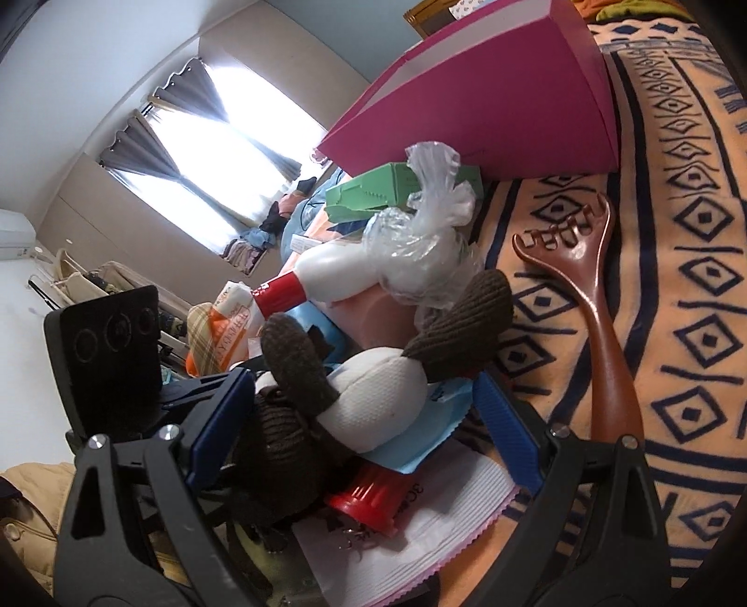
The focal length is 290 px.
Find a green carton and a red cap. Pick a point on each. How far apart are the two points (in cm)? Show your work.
Green carton: pixel (385, 186), depth: about 17.0 cm
Red cap: pixel (284, 292), depth: about 17.3 cm
Offset in the image plane: about 9.1 cm
Depth offset = 17.3 - 17.0 = 0.3 cm
Distance = sqrt(offset in the image plane^2 + depth offset^2) = sqrt(9.1^2 + 0.3^2) = 9.1 cm
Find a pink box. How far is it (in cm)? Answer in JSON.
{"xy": [509, 85], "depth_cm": 11.8}
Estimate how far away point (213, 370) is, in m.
0.284
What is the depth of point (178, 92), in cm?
179.5
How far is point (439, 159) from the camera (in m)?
0.113
